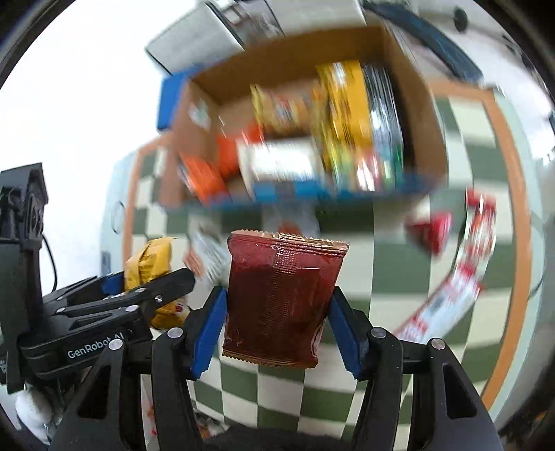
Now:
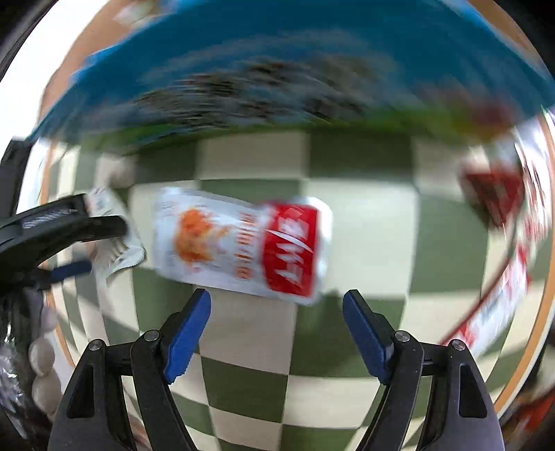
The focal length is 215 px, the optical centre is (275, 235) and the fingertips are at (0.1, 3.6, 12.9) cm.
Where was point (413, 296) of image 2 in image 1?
[375, 298]
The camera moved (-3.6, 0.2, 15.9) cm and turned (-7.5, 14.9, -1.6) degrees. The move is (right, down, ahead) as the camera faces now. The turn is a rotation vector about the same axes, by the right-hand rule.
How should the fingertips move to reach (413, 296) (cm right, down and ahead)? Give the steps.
Match in image 1: (375, 298)
Lens distortion: large, but it has little effect on this depth
With the camera's turn undone = (375, 298) rotated by (7.5, -14.9, 1.6) degrees = (310, 266)
Shift in x = 310 − 413 = -103 px
Pixels from centre = 310 − 275 = 35 px
Depth = (focal length × move right − pixels from centre × move ahead) / shift = (215 × (-3.6) − 35 × 15.9) / (-103) = (-774 − 556.5) / (-103) = -1330.5 / (-103) = 12.9 cm
Right of the camera ≈ 10.2 cm
Down from the camera ≈ 4.5 cm
Offset = (right, down, depth) − fingertips = (10.2, 4.5, 12.9) − (0.1, 3.6, 12.9) = (10.1, 0.9, 0.0) cm
Would closing now pinch that exact spot? no
